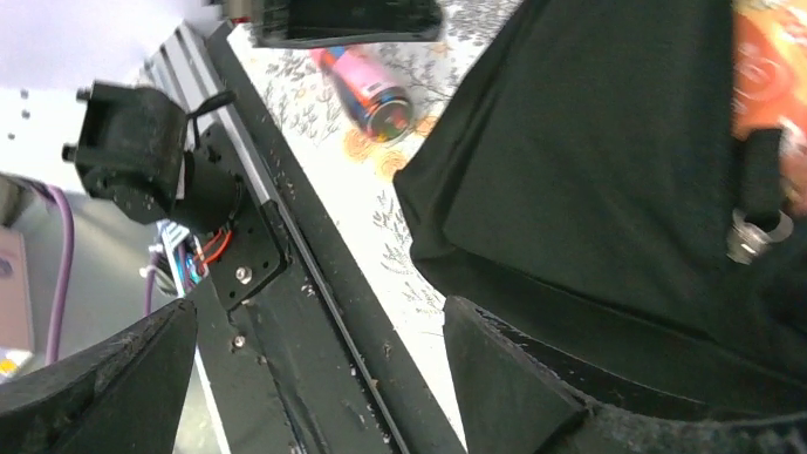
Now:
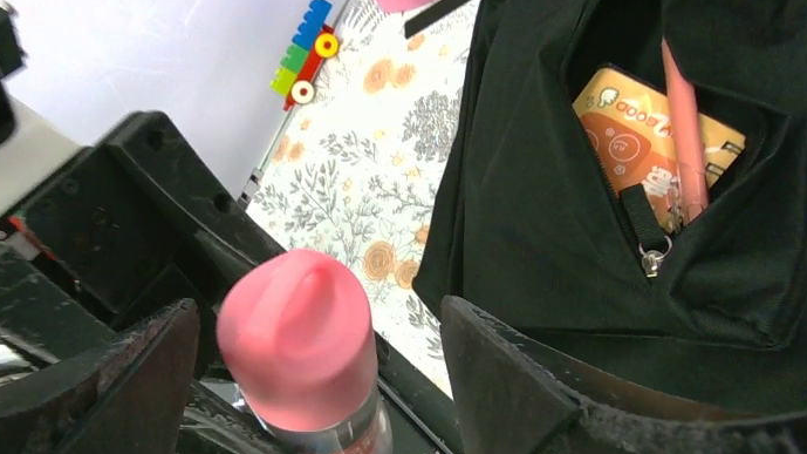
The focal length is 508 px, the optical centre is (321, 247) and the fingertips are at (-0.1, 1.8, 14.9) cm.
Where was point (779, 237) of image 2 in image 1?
out of view
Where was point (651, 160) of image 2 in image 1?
[786, 106]
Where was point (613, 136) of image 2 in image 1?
[749, 56]
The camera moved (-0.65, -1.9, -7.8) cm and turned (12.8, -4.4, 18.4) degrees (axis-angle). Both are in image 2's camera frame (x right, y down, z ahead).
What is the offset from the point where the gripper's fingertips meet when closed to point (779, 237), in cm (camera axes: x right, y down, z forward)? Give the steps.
In image 1: out of view, so can't triangulate
Depth by eye ≈ 21.7 cm
Right of the camera ≈ 19.9 cm
Down from the camera ≈ -0.4 cm
From the fingertips = (right, down, depth) - fingertips = (19.9, -0.4, 21.7) - (-0.1, 1.8, 14.9) = (20.0, -2.2, 6.8) cm
Between the fingers? no
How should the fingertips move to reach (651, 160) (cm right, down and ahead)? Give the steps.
In image 1: (786, 106)
Lens distortion: small
Without the rotation = (786, 106) rotated by (-12.8, 4.4, -18.4) degrees = (774, 72)
Shift in x = 774 - 651 = 123 px
Pixels from centre = 774 - 321 = 453 px
Depth = (focal length * move right - pixels from centre * move ahead) / shift = (508 * (-0.65) - 453 * (-7.8)) / 123 = (-330.2 - (-3533.4)) / 123 = 3203.2 / 123 = 26.0 cm
Right of the camera ≈ 17.1 cm
Down from the camera ≈ -4.5 cm
From the fingertips = (right, down, depth) - fingertips = (17.1, -4.5, 26.0) - (-0.1, 1.8, 14.9) = (17.2, -6.3, 11.1) cm
Between the fingers? no
